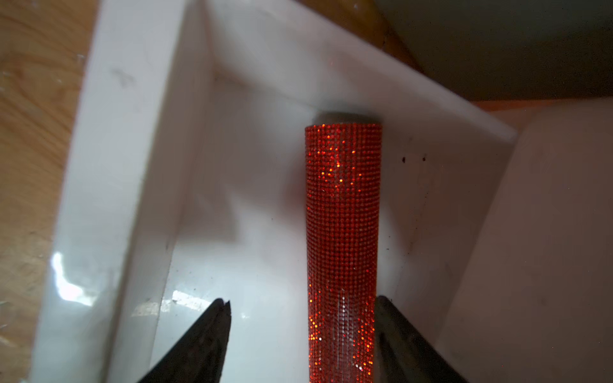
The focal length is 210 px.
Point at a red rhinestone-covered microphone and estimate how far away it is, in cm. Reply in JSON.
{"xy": [343, 232], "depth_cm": 10.5}
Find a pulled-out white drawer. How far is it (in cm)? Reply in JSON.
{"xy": [109, 165], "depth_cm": 5.5}
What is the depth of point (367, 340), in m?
0.114
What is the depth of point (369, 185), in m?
0.106
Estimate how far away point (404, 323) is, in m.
0.076
